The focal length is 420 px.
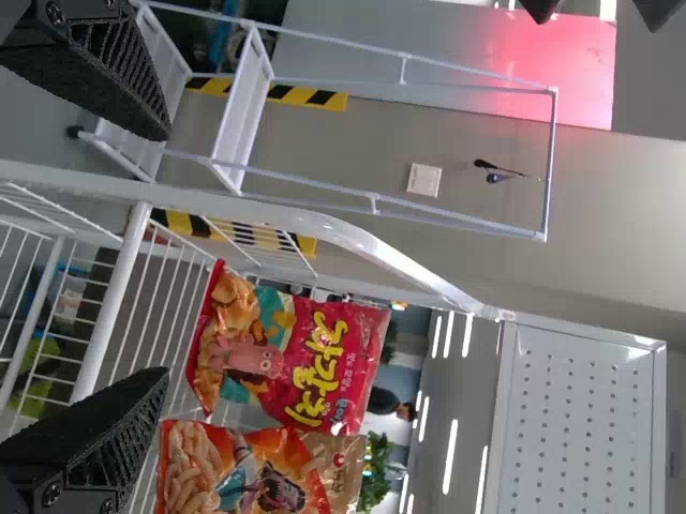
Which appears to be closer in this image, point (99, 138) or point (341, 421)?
point (341, 421)

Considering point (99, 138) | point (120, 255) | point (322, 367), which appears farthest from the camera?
point (99, 138)

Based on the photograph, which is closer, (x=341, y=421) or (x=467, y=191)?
(x=341, y=421)

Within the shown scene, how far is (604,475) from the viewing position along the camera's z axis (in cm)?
46.3

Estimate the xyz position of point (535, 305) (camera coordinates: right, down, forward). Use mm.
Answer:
(775, 213, 1682)

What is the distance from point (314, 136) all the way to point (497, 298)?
3.281ft

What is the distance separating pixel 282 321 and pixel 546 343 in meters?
0.313

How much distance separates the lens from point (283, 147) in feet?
5.737

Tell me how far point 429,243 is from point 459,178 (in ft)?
0.948

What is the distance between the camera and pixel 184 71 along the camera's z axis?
178.0 centimetres

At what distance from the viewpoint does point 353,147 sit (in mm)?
1716

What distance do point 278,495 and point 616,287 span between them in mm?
1454

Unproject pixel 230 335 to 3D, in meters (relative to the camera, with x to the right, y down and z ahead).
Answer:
(-0.119, 0.089, 0.451)

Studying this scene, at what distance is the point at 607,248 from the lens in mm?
1495

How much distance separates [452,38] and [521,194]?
802 mm

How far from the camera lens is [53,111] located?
1314mm

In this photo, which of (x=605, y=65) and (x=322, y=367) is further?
(x=605, y=65)

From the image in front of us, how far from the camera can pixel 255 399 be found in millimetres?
463

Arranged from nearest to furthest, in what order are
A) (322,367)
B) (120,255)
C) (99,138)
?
(120,255) < (322,367) < (99,138)

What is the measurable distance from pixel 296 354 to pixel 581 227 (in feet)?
4.688

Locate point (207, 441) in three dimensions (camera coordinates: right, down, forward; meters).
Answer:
(-0.137, 0.193, 0.426)

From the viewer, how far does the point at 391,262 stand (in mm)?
352

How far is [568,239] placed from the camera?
1.520 m
